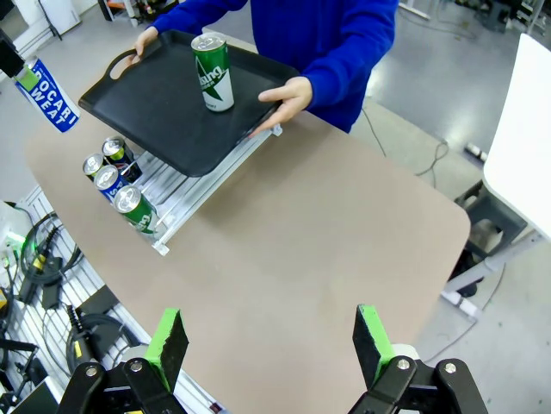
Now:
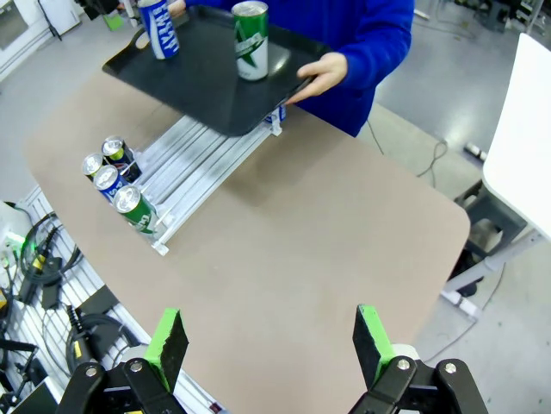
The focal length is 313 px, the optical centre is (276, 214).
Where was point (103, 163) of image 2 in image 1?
[104, 163]
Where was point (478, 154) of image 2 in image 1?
[478, 155]
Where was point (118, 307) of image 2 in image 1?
[118, 307]
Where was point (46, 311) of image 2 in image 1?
[46, 311]
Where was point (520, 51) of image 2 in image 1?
[520, 52]
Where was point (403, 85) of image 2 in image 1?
[403, 85]
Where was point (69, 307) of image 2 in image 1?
[69, 307]
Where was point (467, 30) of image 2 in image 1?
[468, 30]
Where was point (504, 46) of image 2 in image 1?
[504, 46]
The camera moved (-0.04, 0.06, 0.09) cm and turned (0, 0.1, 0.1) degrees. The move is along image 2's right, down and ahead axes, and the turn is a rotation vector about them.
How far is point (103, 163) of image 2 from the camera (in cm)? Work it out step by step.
Match in image 1: (104, 163)
Lens distortion: too large to triangulate
Depth ≈ 55.7 cm
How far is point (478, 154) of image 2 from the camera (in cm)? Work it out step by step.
Match in image 1: (478, 155)
Lens distortion: too large to triangulate
Depth ≈ 173.2 cm
